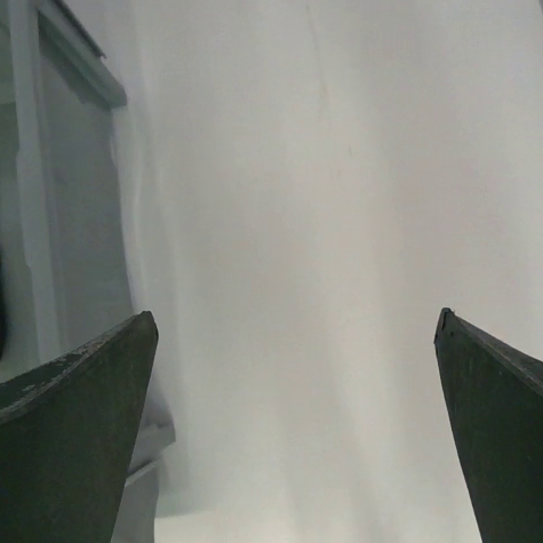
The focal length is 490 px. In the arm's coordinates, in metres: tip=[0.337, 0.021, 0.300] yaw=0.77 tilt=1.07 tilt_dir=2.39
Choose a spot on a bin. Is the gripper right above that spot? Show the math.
Bin: at (63, 234)
Spot straight below the gripper: (323, 345)
Error right in the picture: about -0.160 m
Error up in the picture: about 0.066 m
Picture right, in the arm's axes = (cos(yaw), sin(yaw)) = (cos(0.77), sin(0.77)) = (0.718, 0.696)
Picture up, in the arm's axes = (-sin(yaw), cos(yaw)) = (-0.696, 0.718)
Move = error right * picture right + error up * picture up = -0.160 * (0.718, 0.696) + 0.066 * (-0.696, 0.718) = (-0.161, -0.064) m
Target = tip + move = (0.337, 0.021) + (-0.161, -0.064) = (0.176, -0.043) m
Distance to move = sqrt((-0.161)^2 + (-0.064)^2) = 0.173 m
Lined up (within 0.02 m)? 0.173 >= 0.02, so no
